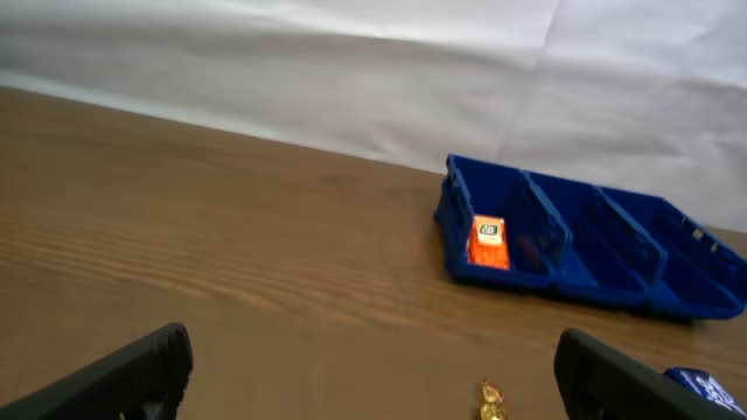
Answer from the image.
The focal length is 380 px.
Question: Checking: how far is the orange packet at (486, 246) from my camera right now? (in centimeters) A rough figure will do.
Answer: 39 centimetres

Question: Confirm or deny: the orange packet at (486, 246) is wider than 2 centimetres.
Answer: Yes

